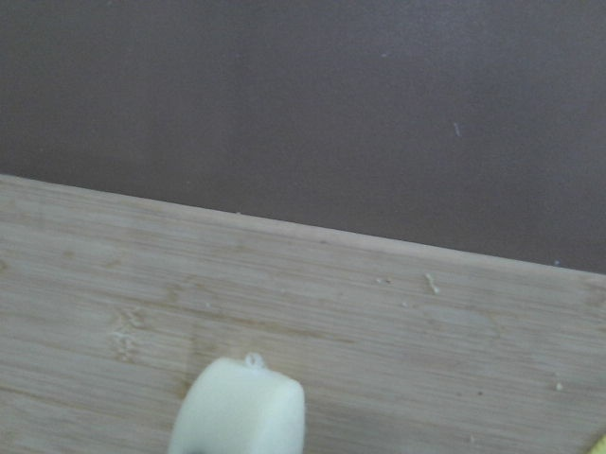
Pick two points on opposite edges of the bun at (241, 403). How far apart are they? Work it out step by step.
Physical size ≈ 4.1 cm
Edge pixels: (182, 403), (305, 403)
Size in pixels = 305 − 182 = 123 px
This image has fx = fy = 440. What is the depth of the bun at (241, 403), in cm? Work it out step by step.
Distance from the camera = focal length × physical size ÷ size in pixels = 440 × 4.1 ÷ 123 = 14.7 cm
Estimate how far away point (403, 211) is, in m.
0.173
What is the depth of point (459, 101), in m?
0.169
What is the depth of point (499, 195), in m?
0.170
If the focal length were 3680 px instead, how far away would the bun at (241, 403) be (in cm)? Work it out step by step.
Distance from the camera = focal length × physical size ÷ size in pixels = 3680 × 4.1 ÷ 123 = 122.7 cm
